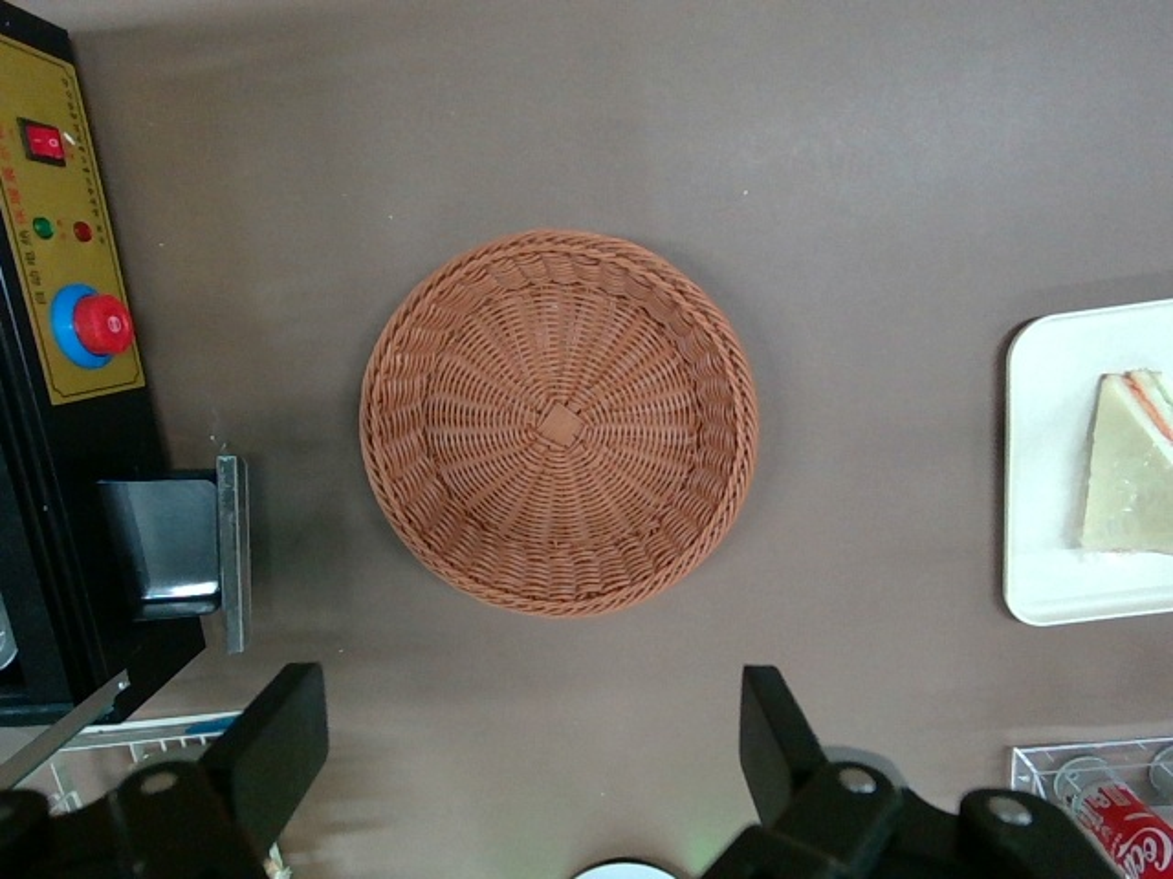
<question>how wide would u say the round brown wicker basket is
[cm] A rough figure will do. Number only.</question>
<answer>29</answer>
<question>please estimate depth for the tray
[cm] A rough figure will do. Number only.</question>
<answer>58</answer>
